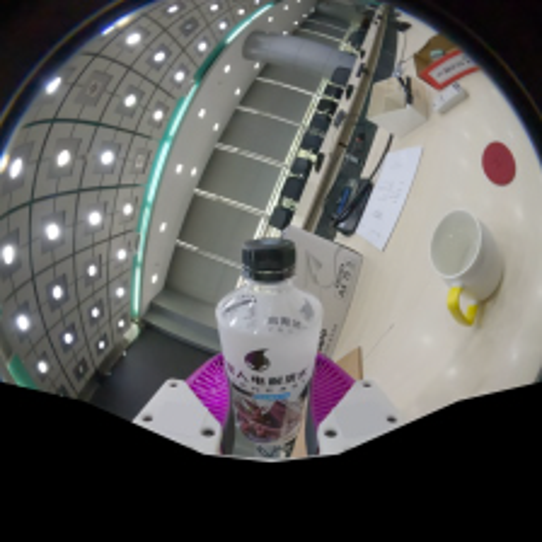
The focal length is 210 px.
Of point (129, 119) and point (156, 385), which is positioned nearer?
point (129, 119)

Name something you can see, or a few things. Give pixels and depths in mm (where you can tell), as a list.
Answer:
- green strip [163, 160]: 2917 mm
- red round coaster [502, 163]
- white mug [465, 252]
- clear plastic bottle [272, 339]
- pale table [400, 218]: 402 mm

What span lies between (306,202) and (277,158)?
11.814 feet

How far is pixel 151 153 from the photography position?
2.42 m

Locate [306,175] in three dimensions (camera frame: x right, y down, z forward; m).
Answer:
(0.810, -2.268, 4.686)

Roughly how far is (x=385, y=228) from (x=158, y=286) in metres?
5.41

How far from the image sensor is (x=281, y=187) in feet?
16.59

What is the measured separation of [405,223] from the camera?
1.242 ft

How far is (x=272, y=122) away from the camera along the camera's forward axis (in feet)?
15.45

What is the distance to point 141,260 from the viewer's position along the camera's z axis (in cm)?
361.2

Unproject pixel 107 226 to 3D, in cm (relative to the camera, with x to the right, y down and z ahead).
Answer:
(-220.5, -58.4, 213.1)

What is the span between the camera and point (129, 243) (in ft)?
9.50

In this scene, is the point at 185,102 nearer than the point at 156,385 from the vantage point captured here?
Yes

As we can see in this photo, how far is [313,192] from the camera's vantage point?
184.7 centimetres

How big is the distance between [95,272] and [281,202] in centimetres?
423.2

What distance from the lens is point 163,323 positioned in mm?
4246

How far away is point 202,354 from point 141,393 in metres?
1.71

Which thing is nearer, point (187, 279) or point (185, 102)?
point (185, 102)
